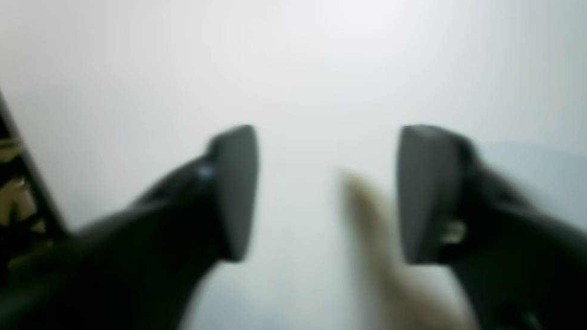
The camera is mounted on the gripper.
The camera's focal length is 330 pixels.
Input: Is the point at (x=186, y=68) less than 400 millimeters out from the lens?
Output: Yep
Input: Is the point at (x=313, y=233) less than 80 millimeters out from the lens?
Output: Nope
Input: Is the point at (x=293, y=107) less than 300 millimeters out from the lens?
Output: Yep
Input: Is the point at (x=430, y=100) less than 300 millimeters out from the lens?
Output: Yep
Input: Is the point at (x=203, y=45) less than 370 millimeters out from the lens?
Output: Yep
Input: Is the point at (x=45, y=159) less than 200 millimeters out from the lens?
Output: Nope
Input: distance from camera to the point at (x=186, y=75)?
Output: Estimated at 199 millimeters.
